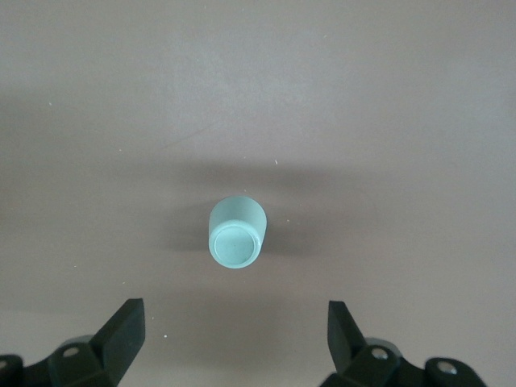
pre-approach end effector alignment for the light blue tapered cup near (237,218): left by 12 mm, then up by 13 mm
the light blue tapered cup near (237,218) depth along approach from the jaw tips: 183 mm
